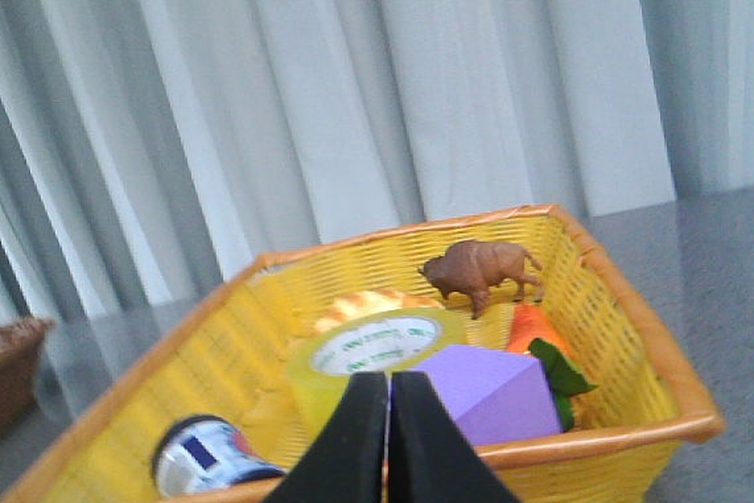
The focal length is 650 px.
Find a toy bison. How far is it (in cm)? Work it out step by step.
Position in the image: (473, 266)
Endpoints: (438, 289), (535, 258)
Span in the image = sqrt((535 - 438)^2 + (289 - 258)^2) = 102 px
Actual span ≈ 8.0 cm
Distance = focal length * actual span / span in the image = 650 * 8.0 / 102 = 51.0 cm
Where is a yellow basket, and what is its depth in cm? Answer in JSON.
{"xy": [643, 378], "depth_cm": 27.8}
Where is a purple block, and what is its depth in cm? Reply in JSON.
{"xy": [493, 391], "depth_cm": 27.4}
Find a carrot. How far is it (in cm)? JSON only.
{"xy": [531, 322], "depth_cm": 40.1}
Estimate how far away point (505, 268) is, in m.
0.498
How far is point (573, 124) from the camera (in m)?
0.729
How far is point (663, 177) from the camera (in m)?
0.732
